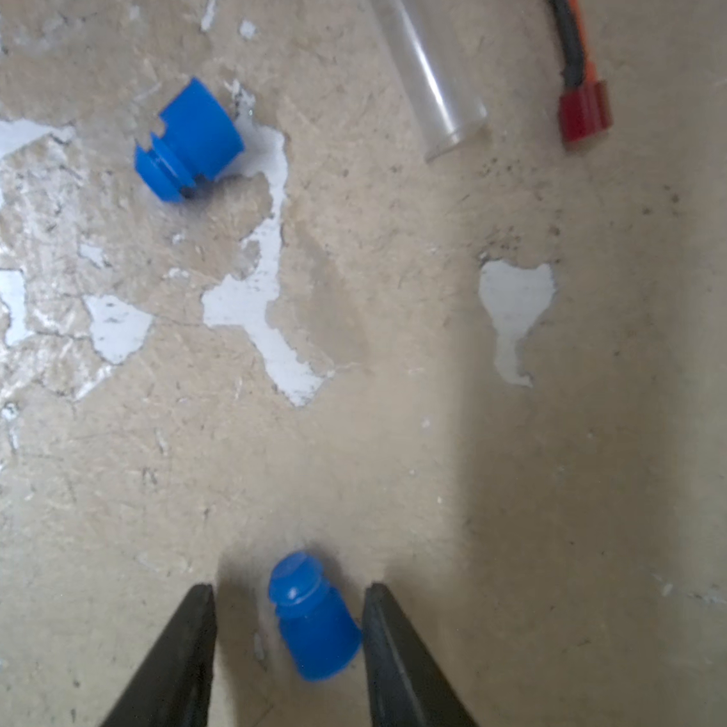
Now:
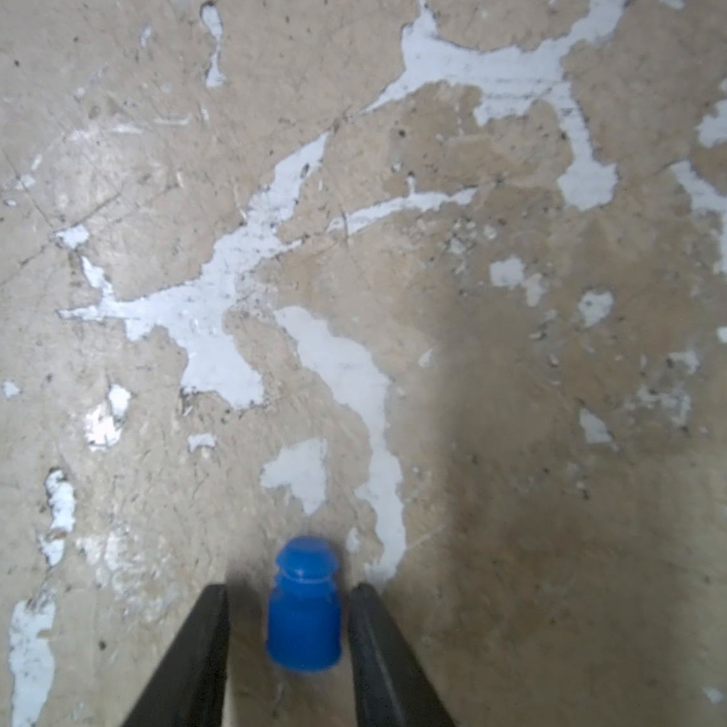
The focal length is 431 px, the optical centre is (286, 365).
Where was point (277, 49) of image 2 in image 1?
out of view
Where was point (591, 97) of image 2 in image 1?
out of view
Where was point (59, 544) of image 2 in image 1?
out of view
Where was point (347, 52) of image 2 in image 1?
out of view
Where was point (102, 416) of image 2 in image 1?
out of view
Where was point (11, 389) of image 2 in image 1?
out of view
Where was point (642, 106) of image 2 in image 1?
out of view
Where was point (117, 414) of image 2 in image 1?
out of view
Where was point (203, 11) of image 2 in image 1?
out of view
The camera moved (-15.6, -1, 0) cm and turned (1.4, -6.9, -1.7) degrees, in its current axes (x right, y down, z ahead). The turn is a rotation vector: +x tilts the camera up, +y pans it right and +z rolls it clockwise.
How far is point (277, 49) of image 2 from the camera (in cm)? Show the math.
In image 1: out of view, so can't triangulate
Estimated depth: about 10.0 cm
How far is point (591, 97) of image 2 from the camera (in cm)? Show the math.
In image 1: out of view, so can't triangulate
Estimated depth: about 10.0 cm
